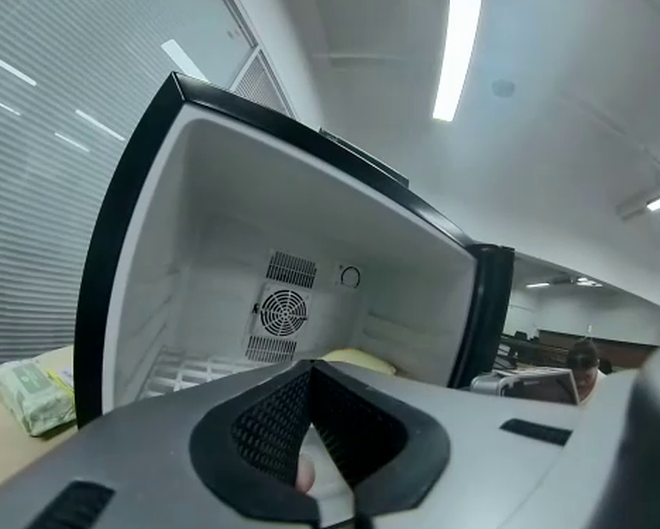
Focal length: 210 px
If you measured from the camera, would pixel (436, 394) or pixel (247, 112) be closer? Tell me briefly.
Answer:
Pixel (436, 394).
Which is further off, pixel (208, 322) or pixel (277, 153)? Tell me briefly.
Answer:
That would be pixel (208, 322).
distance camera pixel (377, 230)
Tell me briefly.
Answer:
24.9 centimeters from the camera.
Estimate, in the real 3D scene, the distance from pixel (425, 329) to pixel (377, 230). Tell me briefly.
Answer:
Roughly 18.4 centimeters in a straight line.
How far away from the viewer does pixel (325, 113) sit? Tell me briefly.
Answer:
The camera is 216.3 centimeters from pixel (325, 113).
